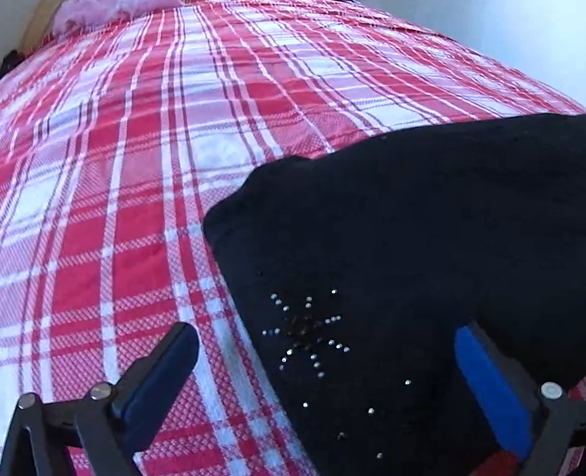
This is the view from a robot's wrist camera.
> From where the camera stands, is the surface at (504,276) or the surface at (217,185) closer? Reply in plain English.
The surface at (504,276) is the nearer one.
> Camera distance of the surface at (359,371) (cm)? A rough figure will do. Reply in plain English.
Depth: 10 cm.
> From this vantage point, how far off is the surface at (460,5) (cm)? A rough figure will do. Reply in plain English.
It's roughly 119 cm from the lens.
> Estimate the camera's range to the surface at (362,327). [cm] A rough figure will do. Reply in plain English.
11 cm from the camera.
> Let me check the distance from the surface at (504,276) to the surface at (217,185). [cm] A rough figure will do. Reply in plain English.
Roughly 17 cm in a straight line.
> Tell me the distance from the camera to the surface at (281,456). [cm] A rough figure will do. Reply in plain English.
About 9 cm from the camera.
